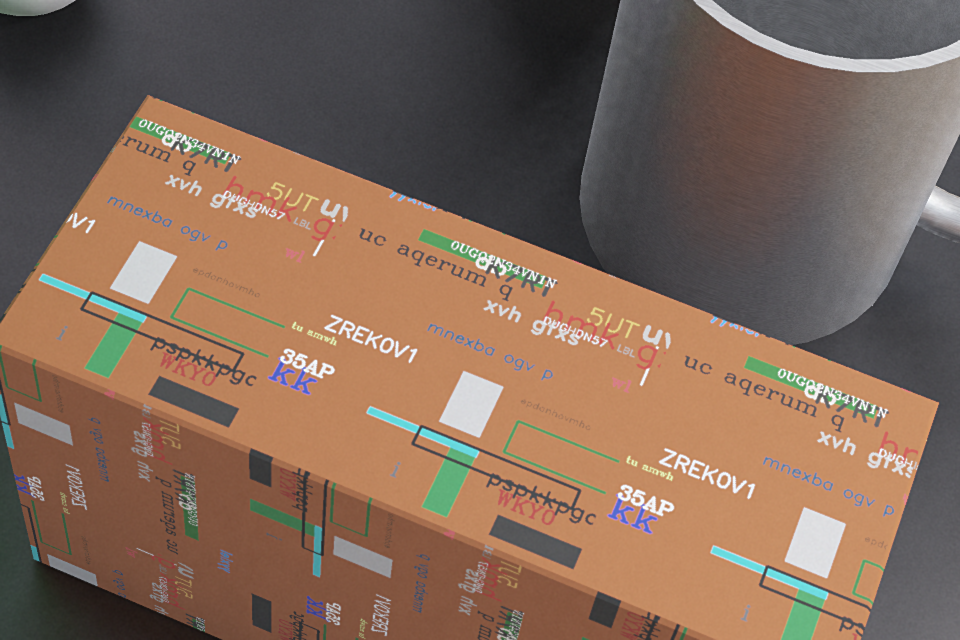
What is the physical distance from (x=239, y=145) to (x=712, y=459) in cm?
10.5

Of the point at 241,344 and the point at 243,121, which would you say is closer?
the point at 241,344

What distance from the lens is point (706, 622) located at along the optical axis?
1.076 ft

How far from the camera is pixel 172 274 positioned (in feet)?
1.164

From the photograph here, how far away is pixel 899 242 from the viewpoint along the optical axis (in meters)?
0.447

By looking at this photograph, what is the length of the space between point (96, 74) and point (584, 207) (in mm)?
124

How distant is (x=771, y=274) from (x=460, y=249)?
0.326ft

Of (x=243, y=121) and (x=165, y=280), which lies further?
(x=243, y=121)

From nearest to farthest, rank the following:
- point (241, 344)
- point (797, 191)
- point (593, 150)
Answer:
point (241, 344)
point (797, 191)
point (593, 150)

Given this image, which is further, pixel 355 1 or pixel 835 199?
pixel 355 1

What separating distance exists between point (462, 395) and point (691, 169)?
9.6 centimetres

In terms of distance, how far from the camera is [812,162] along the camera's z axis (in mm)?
402

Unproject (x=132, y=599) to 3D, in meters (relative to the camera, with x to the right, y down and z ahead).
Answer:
(-0.072, 0.058, 0.414)

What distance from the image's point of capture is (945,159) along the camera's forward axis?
42.9 cm

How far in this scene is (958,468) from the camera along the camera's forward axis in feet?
1.476

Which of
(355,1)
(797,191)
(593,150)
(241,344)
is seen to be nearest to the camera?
(241,344)

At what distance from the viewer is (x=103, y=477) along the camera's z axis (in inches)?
14.56

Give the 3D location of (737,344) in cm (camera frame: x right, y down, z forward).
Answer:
(4.6, 0.4, 35.7)

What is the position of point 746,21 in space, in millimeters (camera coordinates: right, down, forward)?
(64, -72, 480)

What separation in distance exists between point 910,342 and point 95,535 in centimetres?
19.4

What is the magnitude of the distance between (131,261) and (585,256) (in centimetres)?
14.5

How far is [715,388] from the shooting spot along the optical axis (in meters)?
0.352

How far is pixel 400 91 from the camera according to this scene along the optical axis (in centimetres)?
49.3
